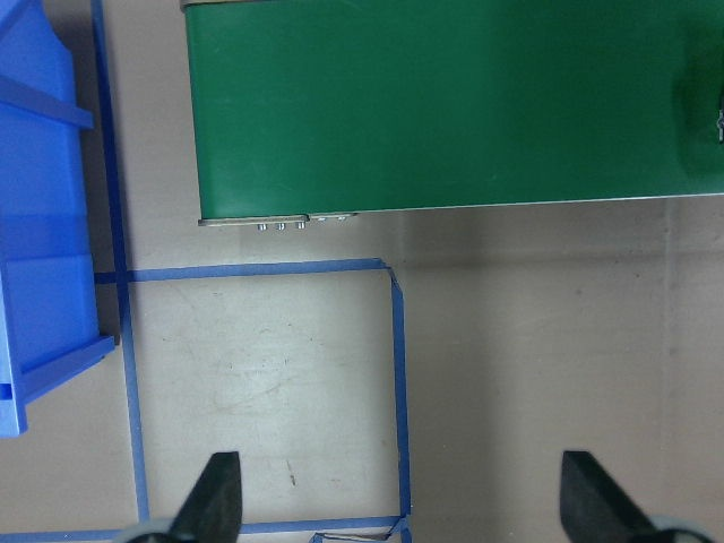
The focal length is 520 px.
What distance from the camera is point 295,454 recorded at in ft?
1.565

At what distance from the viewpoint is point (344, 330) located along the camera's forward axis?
466 mm

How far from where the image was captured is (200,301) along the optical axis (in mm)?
461

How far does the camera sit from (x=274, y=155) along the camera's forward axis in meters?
0.380

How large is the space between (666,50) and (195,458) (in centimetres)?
50.7

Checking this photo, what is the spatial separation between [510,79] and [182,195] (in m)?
0.281

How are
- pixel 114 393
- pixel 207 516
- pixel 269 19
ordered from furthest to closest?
pixel 114 393 → pixel 269 19 → pixel 207 516

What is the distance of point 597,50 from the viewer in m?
0.377

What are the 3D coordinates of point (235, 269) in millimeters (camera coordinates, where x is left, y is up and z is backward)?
(113, 3, -458)

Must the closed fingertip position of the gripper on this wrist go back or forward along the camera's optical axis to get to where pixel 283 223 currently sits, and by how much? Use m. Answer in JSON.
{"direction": "forward", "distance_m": 0.227}

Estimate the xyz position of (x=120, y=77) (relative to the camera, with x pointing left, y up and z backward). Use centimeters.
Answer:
(20.5, 16.5, -44.0)

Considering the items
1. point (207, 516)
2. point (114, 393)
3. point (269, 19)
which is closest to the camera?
point (207, 516)

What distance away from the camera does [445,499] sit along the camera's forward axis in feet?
1.586

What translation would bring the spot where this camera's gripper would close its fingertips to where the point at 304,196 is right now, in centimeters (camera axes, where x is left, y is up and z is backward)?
(5.6, 11.4, -22.2)

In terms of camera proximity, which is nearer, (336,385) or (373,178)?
(373,178)

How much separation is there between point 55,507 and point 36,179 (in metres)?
0.304

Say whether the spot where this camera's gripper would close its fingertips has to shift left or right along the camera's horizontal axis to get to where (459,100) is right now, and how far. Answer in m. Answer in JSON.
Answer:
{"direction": "right", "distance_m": 0.056}

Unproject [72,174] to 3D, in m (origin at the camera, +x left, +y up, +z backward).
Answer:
(0.237, 0.080, -0.426)

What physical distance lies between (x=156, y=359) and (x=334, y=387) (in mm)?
160

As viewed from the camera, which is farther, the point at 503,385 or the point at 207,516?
the point at 503,385

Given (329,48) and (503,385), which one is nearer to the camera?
(329,48)

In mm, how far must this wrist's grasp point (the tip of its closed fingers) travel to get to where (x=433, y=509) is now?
365

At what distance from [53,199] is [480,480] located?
43.0cm

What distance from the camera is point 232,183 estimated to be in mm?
382

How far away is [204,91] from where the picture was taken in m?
0.376

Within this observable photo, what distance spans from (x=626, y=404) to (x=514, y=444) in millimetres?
108

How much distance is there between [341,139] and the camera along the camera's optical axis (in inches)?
14.95
